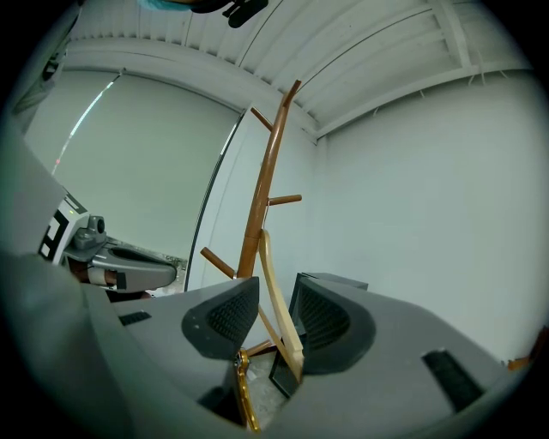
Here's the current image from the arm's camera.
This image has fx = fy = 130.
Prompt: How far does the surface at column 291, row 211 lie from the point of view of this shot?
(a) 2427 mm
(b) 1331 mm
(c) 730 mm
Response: b

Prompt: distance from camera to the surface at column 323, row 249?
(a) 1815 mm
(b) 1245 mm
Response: b

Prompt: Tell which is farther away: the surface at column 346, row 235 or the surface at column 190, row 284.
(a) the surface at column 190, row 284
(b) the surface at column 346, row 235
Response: b

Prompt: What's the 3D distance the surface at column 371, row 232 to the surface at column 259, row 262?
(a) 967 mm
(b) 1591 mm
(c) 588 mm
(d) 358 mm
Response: a

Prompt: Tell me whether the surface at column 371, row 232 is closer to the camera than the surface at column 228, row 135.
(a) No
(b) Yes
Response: b

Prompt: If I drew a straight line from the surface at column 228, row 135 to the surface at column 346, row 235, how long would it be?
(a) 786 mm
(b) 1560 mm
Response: b

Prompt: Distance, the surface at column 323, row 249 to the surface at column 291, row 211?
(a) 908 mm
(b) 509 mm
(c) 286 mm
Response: b

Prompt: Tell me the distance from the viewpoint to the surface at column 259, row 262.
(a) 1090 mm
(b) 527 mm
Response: a

